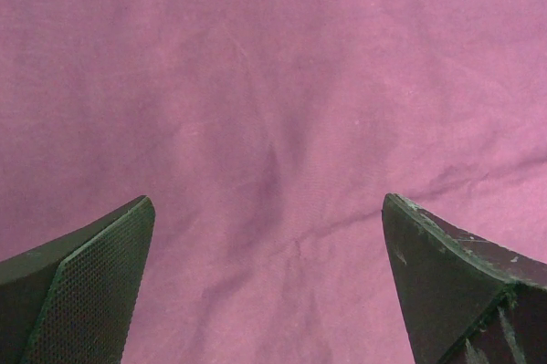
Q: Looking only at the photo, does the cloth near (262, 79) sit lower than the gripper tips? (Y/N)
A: N.
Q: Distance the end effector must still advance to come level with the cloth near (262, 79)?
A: About 5.2 in, forward only.
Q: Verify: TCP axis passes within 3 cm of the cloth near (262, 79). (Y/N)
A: N.
